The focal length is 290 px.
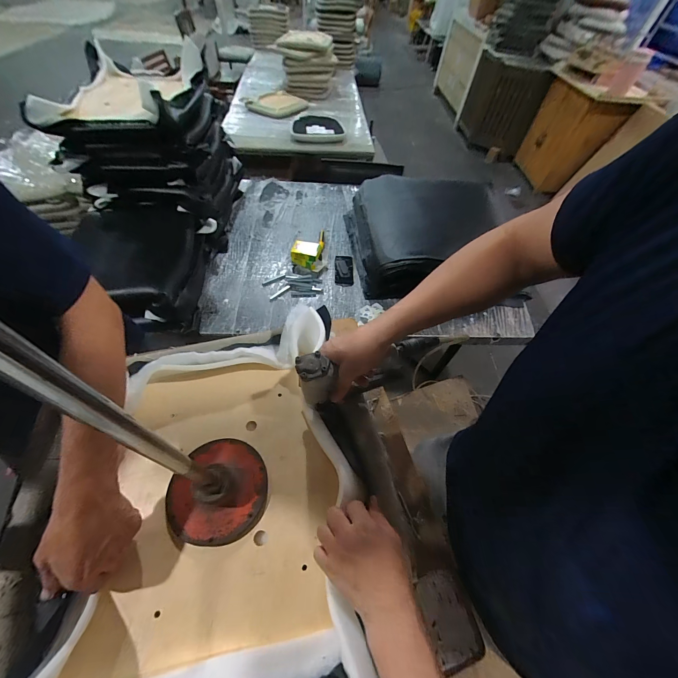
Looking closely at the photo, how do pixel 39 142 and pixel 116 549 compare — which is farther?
pixel 39 142

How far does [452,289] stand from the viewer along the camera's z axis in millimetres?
400

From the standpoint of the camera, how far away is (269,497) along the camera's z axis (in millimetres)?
450

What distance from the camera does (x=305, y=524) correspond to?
17.35 inches

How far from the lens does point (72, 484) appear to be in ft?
1.10

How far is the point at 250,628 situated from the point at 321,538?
0.14 m

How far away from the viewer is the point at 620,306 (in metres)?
0.28

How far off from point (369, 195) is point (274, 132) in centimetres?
151.2

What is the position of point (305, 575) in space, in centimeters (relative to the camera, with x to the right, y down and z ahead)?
(-4.6, 33.2, 40.6)

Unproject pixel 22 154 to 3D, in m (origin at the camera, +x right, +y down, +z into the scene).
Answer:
(-1.689, -0.986, 1.541)

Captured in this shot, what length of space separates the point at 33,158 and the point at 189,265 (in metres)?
1.30

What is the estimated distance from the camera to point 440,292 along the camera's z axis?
0.40m

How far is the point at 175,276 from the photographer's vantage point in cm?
111.1

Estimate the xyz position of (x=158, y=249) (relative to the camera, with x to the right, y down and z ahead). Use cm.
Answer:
(-67.6, -33.6, 108.1)

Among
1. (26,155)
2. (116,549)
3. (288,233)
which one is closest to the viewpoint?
(116,549)

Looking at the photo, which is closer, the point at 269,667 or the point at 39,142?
the point at 269,667

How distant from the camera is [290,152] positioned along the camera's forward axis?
84.19 inches

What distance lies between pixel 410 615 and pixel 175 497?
34.8 cm

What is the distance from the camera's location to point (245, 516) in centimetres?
42.7

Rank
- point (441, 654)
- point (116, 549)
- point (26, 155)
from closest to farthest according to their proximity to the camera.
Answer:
point (116, 549), point (441, 654), point (26, 155)

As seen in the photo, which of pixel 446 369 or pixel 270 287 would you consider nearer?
pixel 270 287

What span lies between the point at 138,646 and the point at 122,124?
128.6cm

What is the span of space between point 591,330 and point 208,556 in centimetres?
55.3
